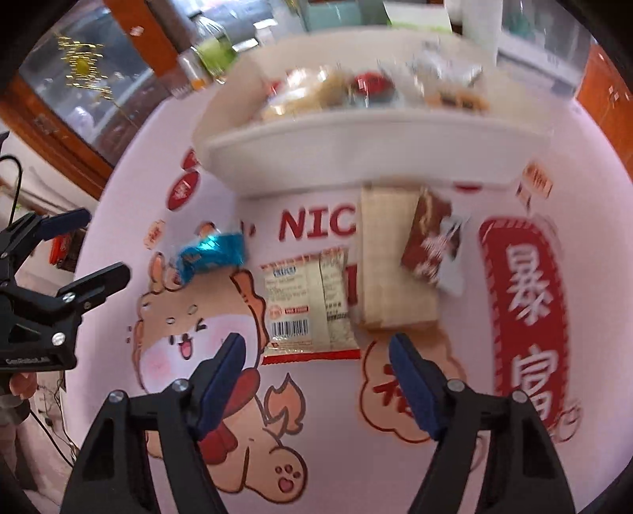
What's the distance from my viewpoint to the spot at pixel <179, 386>? Answer in a sentence.
Answer:
The depth at the spot at pixel <179, 386> is 69mm.
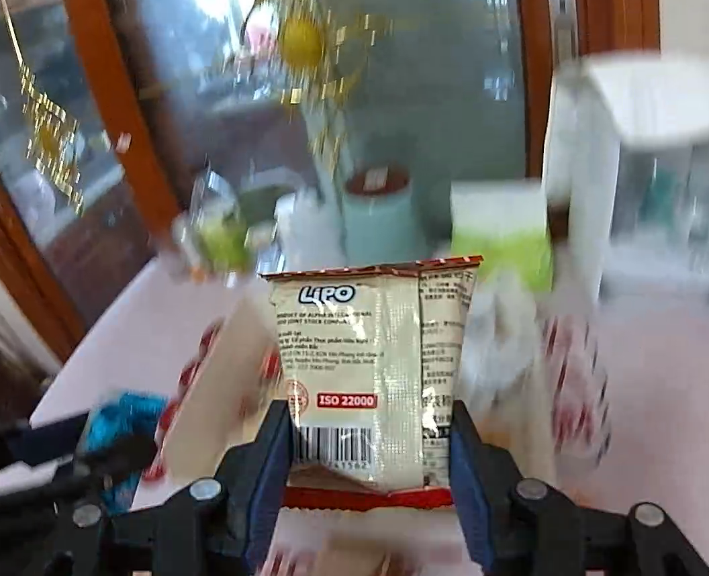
What's the distance from my viewpoint to the spot at pixel <133, 127>? Answer in a sentence.
Answer:
The depth at the spot at pixel <133, 127> is 589mm.
